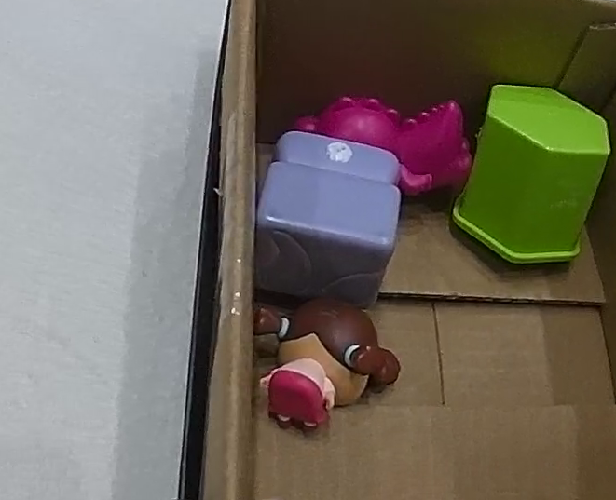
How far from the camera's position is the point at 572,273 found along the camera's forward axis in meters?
0.249

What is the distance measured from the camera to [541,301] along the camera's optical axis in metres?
0.244

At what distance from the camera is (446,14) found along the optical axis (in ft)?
0.709

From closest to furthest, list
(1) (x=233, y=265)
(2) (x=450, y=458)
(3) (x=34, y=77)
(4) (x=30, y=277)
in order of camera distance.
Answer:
(1) (x=233, y=265), (2) (x=450, y=458), (4) (x=30, y=277), (3) (x=34, y=77)

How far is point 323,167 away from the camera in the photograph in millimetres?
211

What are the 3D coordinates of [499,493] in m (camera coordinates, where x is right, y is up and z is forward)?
(0.061, -0.074, 0.203)

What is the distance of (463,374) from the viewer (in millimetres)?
229

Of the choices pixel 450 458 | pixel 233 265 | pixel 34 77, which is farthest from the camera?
pixel 34 77

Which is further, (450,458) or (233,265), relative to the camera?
(450,458)

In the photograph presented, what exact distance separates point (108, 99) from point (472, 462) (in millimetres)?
206

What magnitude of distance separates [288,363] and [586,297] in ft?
0.394

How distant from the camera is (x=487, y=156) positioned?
0.230 metres

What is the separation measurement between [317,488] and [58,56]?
0.225 meters

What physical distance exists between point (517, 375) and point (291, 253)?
0.303ft

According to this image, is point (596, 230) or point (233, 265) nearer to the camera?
point (233, 265)

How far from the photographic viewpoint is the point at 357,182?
0.209 metres

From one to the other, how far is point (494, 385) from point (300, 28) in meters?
0.134

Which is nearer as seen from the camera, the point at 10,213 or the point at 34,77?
the point at 10,213

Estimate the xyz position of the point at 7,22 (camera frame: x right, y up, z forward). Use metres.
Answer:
(-0.145, 0.119, 0.313)

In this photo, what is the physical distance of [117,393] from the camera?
21.8 centimetres

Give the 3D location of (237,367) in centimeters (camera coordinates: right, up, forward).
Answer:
(-1.4, -2.3, 13.3)

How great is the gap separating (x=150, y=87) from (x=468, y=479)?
20.4 cm

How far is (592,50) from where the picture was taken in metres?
0.225
